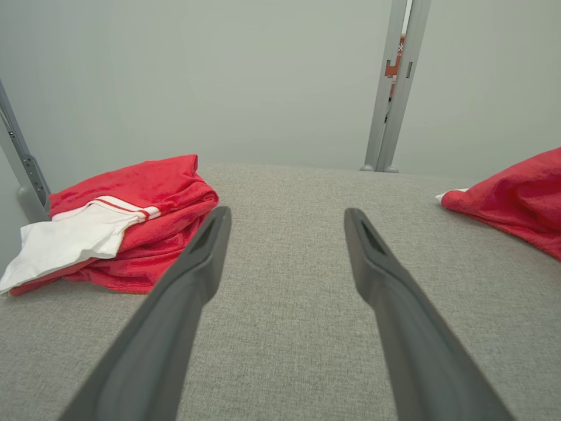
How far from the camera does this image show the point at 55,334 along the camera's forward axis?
0.691 feet

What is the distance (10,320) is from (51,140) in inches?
29.86

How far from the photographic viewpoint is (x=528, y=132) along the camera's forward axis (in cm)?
68.4

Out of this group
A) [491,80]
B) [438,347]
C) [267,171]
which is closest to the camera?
[438,347]

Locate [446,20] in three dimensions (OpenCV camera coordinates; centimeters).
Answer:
(35.1, -40.1, 57.7)

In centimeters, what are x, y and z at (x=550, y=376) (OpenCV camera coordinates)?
(18.0, 11.1, 18.4)

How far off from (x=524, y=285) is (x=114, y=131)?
2.894 feet

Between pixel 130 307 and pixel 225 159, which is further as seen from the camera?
pixel 225 159

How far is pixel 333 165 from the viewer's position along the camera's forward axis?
0.778 meters

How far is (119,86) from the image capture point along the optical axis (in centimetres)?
69.1

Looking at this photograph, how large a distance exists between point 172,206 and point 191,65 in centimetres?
52.8

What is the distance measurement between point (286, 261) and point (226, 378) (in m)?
0.110

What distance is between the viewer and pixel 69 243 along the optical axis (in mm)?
229

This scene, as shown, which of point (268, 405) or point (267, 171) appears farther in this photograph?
point (267, 171)

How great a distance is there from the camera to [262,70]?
2.155 ft

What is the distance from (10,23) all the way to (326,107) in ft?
2.552

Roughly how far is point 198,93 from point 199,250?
70.3cm

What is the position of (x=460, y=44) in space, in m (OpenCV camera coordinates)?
(0.391, -0.361, 0.599)

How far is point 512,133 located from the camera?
0.688 m

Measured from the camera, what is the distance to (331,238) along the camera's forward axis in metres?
0.294

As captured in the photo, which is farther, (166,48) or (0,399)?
(166,48)

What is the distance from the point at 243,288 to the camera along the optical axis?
24.2 centimetres

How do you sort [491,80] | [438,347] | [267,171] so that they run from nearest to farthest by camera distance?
[438,347] < [267,171] < [491,80]
